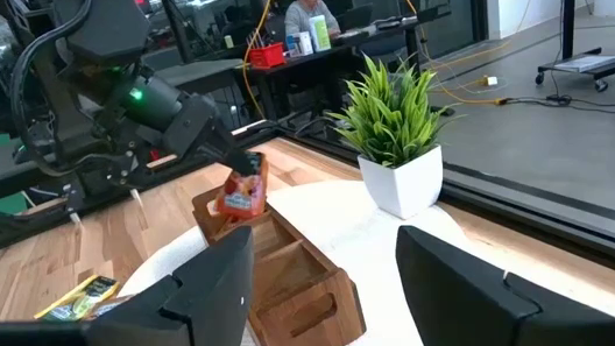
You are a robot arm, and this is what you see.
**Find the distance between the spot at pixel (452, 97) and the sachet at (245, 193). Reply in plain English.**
Around 11.8 ft.

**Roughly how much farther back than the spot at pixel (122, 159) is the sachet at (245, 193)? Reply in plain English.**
Depth difference is 0.2 ft.

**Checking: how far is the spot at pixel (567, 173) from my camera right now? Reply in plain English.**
Estimated at 6.7 ft.

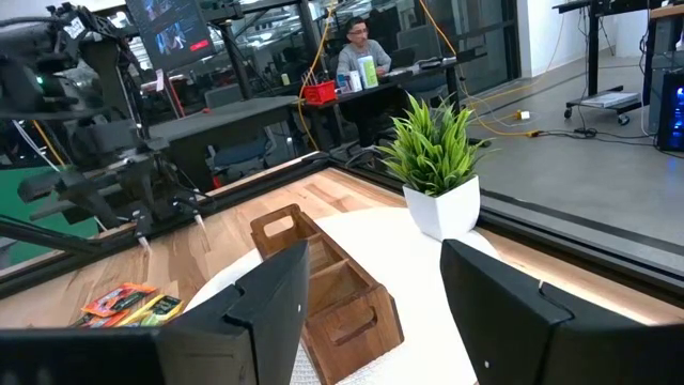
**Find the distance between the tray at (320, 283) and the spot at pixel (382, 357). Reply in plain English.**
Around 0.3 ft.

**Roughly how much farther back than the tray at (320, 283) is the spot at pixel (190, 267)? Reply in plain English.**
Depth difference is 0.7 ft.

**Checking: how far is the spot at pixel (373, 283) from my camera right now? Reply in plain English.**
Estimated at 1.0 ft.

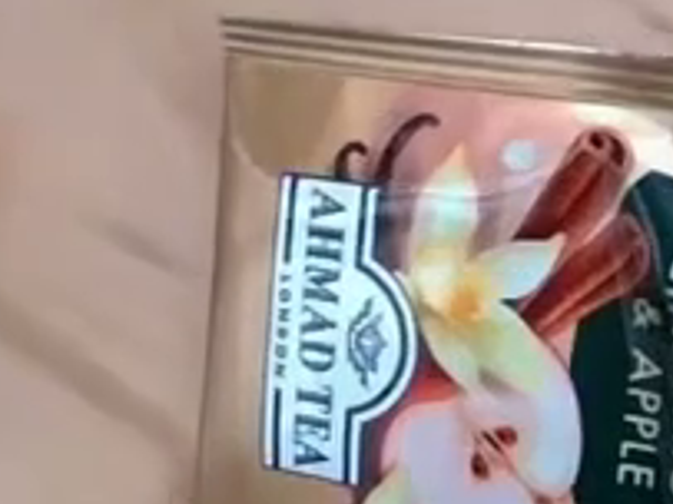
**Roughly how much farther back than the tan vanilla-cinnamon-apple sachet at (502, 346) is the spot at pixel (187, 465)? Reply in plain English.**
Depth difference is 0.1 ft.

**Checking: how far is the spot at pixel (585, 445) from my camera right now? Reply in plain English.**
Estimated at 0.3 ft.

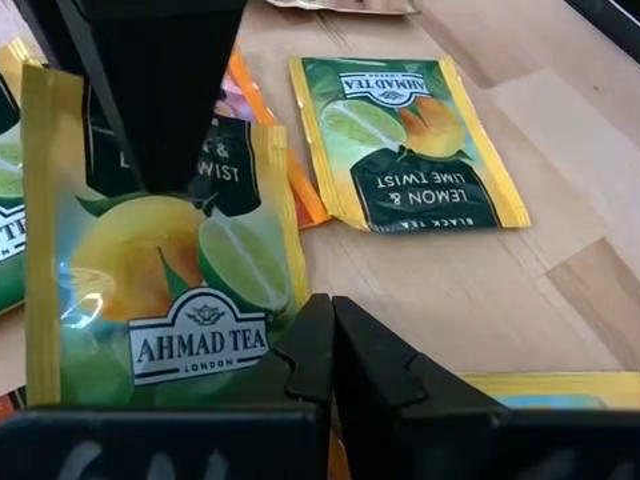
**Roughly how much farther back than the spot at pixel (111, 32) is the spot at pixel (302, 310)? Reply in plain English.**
Depth difference is 0.1 ft.

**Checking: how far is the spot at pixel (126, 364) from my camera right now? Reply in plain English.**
Estimated at 0.3 ft.

